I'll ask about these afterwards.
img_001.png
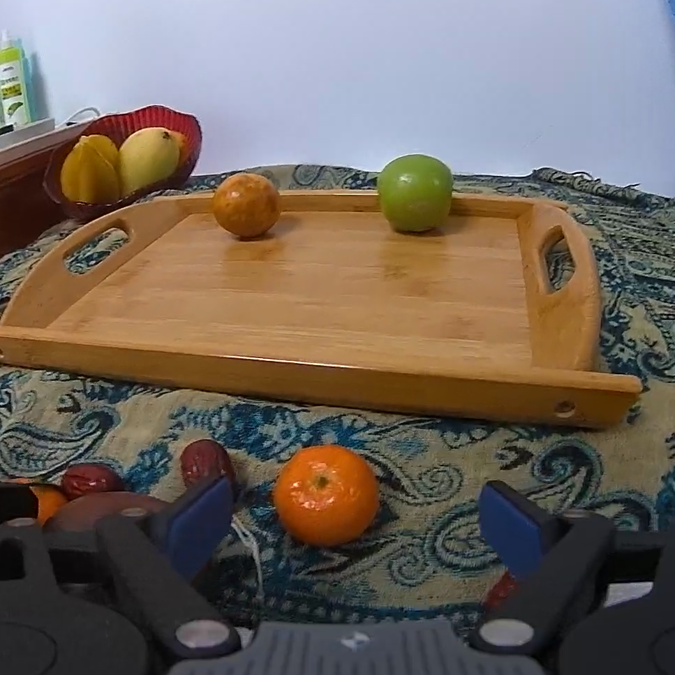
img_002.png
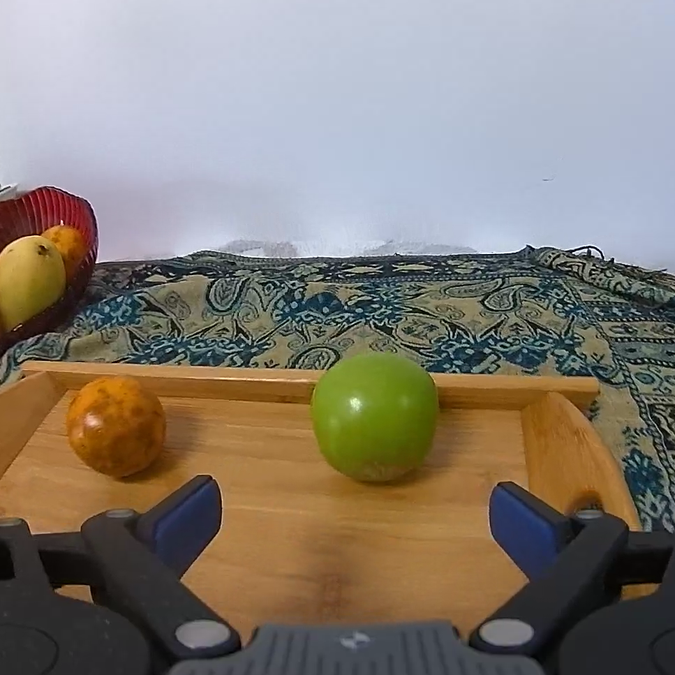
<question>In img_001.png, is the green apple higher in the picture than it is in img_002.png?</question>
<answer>yes</answer>
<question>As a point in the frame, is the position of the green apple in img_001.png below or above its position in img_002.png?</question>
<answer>above</answer>
